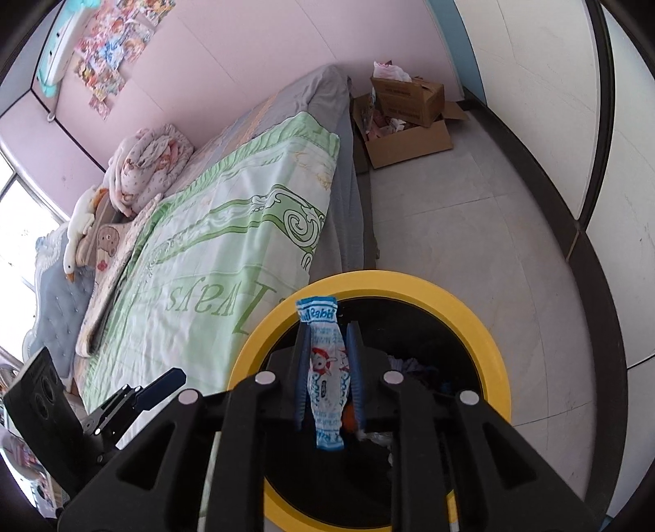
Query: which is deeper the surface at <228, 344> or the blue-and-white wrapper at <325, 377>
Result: the surface at <228, 344>
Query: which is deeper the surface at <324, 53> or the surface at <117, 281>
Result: the surface at <324, 53>
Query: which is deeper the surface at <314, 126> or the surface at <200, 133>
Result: the surface at <200, 133>
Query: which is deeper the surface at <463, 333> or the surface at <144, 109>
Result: the surface at <144, 109>
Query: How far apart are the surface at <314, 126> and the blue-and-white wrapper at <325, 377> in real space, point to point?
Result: 672mm
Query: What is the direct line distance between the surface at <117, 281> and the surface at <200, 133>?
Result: 1242mm
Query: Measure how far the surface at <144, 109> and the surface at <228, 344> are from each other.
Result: 2039mm
